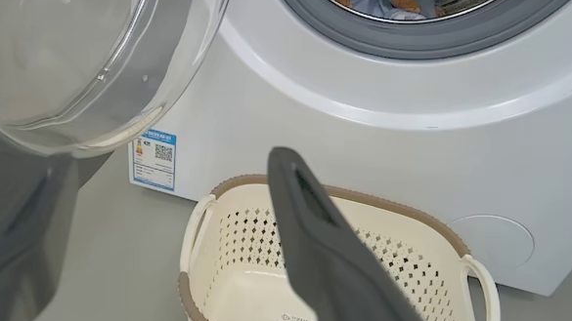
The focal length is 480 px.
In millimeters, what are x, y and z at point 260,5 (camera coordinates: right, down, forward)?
(-26, -164, 494)

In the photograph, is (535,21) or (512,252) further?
(512,252)

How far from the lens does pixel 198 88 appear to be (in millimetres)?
555

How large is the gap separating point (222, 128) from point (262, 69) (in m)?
0.101

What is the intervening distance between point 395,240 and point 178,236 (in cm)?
27.6

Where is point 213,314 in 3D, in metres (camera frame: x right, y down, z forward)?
(-0.088, 0.179, 0.585)

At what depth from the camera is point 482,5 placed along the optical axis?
0.495 m

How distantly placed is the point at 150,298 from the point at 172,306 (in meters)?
0.029

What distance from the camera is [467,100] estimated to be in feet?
1.760

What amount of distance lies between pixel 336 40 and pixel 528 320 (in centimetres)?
41.6

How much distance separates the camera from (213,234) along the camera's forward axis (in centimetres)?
56.5

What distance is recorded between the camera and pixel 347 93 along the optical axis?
0.551 metres

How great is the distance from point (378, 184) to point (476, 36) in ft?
0.667

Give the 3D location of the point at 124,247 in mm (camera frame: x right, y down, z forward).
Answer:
(-215, 118, 629)

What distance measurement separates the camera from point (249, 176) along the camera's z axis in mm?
573

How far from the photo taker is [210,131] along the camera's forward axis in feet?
1.970

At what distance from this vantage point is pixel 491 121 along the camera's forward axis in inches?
20.90

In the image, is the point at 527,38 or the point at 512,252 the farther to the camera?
the point at 512,252

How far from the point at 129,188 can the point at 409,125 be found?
40.6cm

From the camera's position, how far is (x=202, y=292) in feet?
1.846
